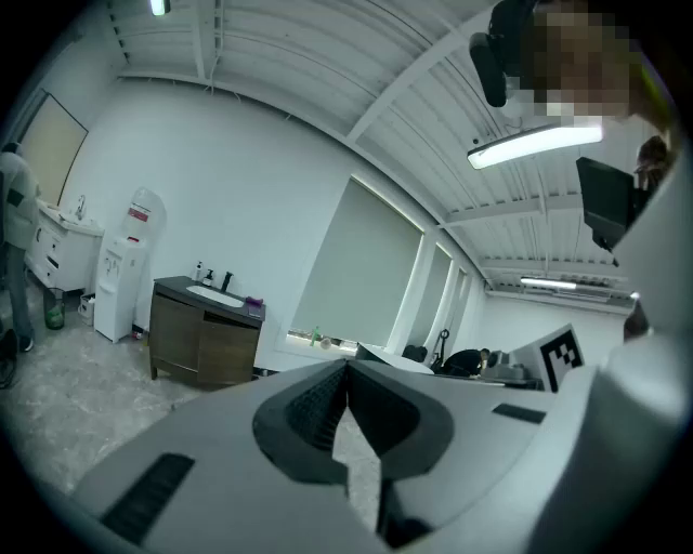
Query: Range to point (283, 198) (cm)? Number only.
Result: 147.8
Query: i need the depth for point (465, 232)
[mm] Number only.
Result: 2505
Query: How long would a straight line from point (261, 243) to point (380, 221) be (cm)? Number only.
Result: 152.9
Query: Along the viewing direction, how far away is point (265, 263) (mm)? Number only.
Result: 1461
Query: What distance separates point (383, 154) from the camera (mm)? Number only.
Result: 1717
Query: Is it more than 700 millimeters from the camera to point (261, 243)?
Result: yes
